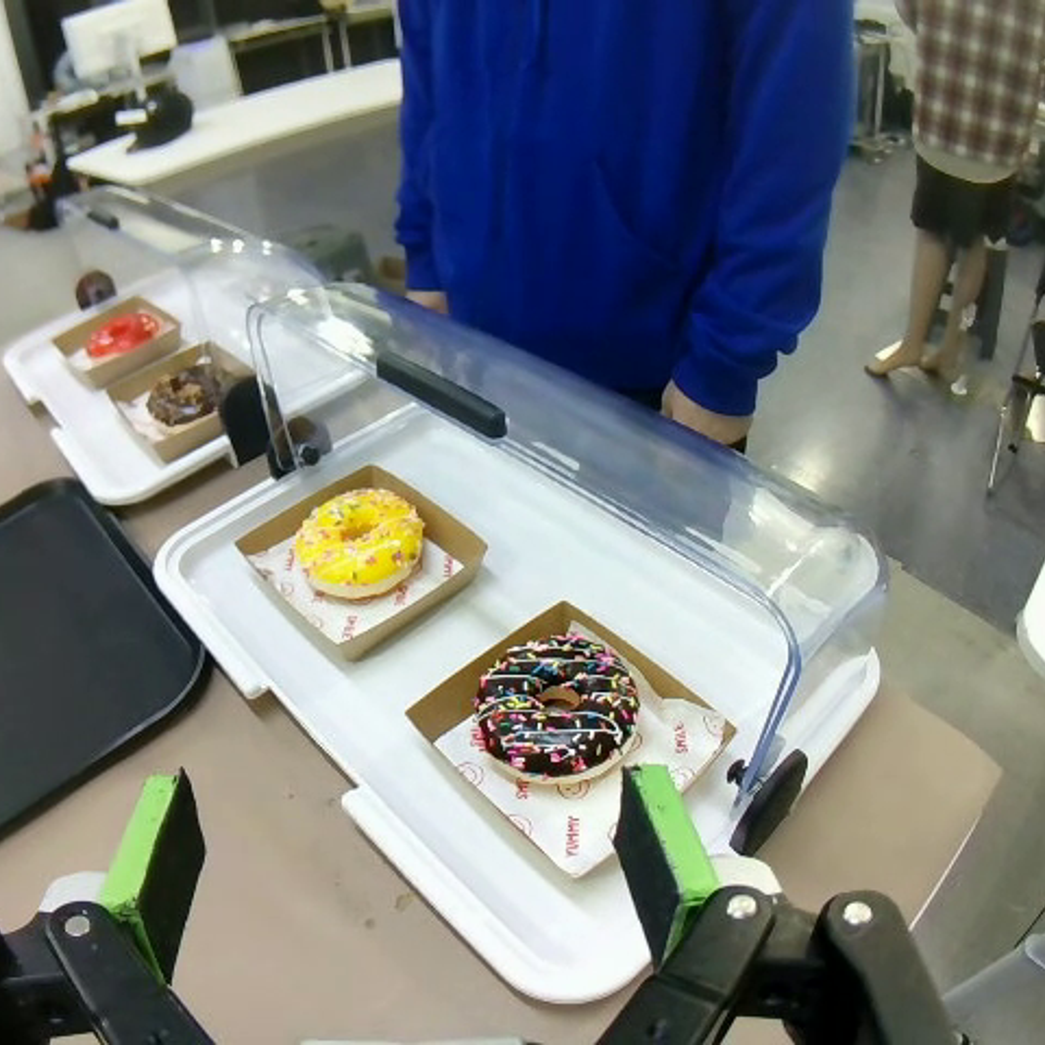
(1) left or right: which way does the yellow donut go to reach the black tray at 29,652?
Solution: left
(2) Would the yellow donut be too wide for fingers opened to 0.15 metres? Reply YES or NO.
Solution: NO
